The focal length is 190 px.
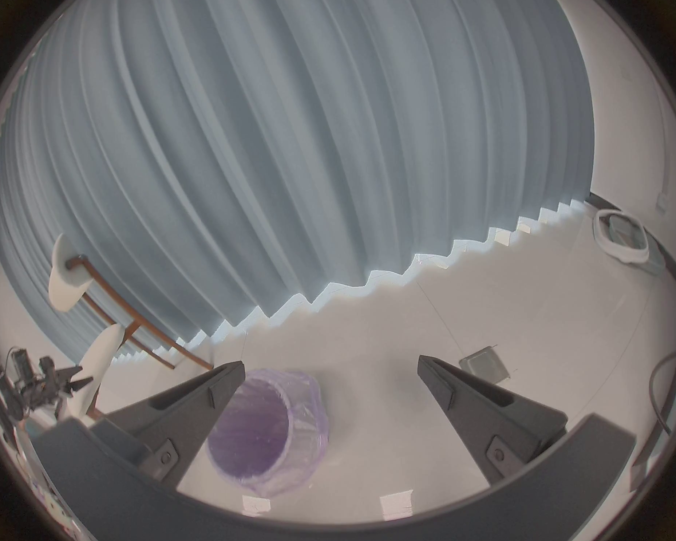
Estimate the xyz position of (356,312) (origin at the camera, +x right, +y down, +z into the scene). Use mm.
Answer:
(70, 162, 712)

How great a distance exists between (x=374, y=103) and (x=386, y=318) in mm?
666

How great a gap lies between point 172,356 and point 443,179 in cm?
156.0

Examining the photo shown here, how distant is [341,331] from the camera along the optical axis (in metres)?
0.667

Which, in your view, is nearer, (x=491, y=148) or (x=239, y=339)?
(x=491, y=148)

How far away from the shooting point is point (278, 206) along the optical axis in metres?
0.560

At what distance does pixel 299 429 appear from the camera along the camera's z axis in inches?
10.04

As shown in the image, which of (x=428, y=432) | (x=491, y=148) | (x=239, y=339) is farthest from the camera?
(x=239, y=339)

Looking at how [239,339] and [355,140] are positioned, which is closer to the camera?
[355,140]

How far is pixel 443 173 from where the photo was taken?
520 mm

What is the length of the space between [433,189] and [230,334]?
1.050 m

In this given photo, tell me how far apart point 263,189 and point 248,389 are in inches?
20.80

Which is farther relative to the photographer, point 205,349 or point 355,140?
point 205,349

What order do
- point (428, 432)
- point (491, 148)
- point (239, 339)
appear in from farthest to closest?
point (239, 339), point (491, 148), point (428, 432)

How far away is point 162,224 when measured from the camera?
0.497 metres

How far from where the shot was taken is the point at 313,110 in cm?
40.4

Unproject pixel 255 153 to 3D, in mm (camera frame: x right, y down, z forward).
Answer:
(-233, -333, 456)

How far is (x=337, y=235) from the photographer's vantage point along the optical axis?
63.0 centimetres

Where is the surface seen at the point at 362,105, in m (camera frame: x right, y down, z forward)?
(0.065, -0.428, 0.392)

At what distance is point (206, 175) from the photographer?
1.559ft

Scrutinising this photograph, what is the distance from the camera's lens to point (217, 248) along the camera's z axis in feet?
1.828

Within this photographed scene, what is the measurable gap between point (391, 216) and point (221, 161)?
1.861 ft

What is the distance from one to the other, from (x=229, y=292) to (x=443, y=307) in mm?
857
